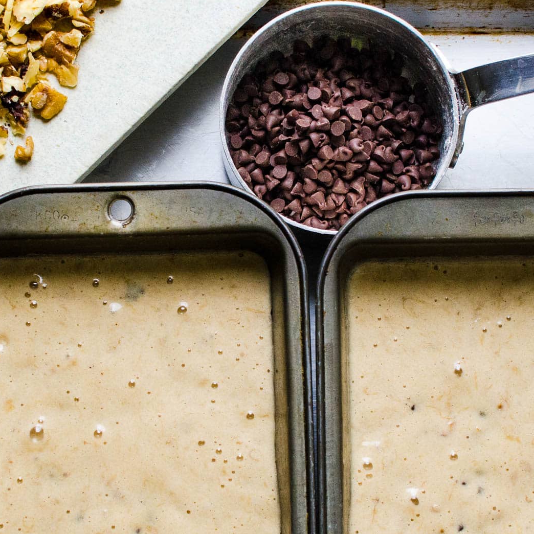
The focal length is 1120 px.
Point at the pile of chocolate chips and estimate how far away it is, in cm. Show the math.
Location: (331, 131)
Opposite edges: (227, 132), (440, 128)
Size in pixels = √((440 − 227)² + (132 − 128)²) = 213 px
Actual size ≈ 7.5 cm
Depth = focal length × actual size / size in pixels = 1120 × 7.5 / 213 = 39.4 cm
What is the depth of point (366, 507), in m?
0.366
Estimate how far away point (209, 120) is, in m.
0.417
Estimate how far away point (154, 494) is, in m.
0.368
